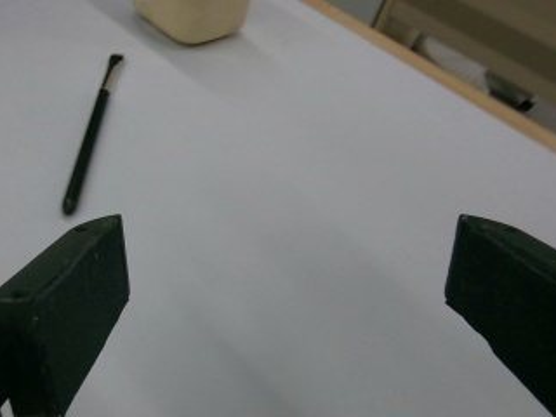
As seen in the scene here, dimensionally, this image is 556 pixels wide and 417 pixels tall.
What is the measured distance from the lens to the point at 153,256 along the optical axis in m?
0.179

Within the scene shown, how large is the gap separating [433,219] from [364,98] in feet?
0.436

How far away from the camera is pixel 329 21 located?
0.423m

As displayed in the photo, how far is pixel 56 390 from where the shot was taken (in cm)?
6.2

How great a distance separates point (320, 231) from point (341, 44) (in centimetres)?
25.6

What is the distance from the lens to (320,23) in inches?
16.30

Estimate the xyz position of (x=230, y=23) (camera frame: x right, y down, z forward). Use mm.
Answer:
(-41, -158, 319)

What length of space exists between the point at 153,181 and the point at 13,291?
0.153 m

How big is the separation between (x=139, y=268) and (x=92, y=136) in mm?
91

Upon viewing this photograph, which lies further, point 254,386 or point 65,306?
point 254,386

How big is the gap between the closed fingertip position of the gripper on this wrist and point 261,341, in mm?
76

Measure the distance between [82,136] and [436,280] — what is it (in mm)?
221

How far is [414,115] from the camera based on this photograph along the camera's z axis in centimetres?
33.7

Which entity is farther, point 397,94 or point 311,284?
point 397,94

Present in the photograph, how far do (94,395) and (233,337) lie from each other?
2.29 inches

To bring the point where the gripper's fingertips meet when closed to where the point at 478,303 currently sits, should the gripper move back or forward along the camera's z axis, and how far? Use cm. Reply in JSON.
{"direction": "back", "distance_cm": 2.2}

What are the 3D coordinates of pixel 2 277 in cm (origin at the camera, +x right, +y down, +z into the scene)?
(-11.7, 2.9, 15.2)

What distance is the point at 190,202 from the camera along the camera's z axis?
206 millimetres

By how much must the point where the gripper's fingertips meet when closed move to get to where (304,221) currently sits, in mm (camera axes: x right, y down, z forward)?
(14, 1, 108)

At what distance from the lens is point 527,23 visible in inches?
46.21

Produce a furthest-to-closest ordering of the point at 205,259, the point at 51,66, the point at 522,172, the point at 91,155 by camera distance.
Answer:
the point at 522,172 → the point at 51,66 → the point at 91,155 → the point at 205,259

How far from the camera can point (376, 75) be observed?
1.204ft

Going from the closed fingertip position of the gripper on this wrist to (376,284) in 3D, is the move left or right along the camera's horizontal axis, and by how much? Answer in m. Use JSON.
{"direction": "right", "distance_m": 0.051}

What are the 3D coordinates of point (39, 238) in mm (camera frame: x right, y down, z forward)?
(-111, 14, 167)

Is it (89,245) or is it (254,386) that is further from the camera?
(254,386)

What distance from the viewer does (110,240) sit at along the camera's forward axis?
86mm

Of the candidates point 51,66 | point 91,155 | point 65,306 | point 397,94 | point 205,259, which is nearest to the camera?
point 65,306
